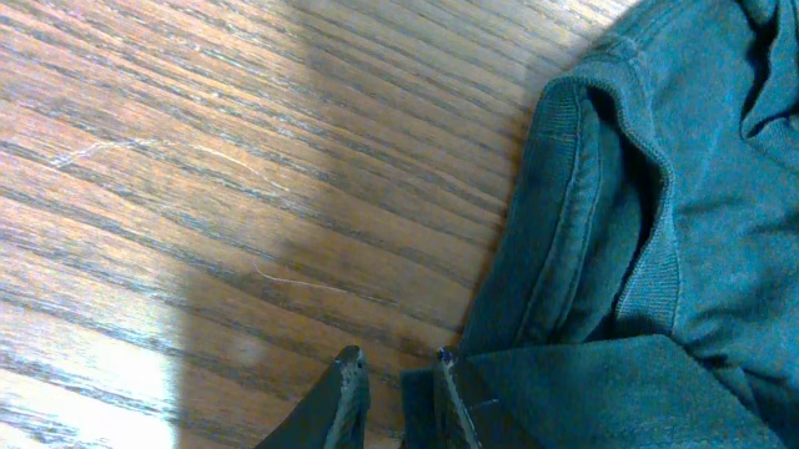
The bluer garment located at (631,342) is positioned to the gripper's right.
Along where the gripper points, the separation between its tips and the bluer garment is 1.0 cm.
